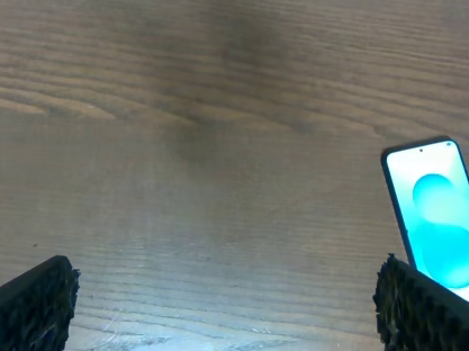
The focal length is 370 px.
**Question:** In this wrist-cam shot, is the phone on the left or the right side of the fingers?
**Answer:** right

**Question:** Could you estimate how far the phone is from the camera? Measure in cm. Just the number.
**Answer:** 32.0

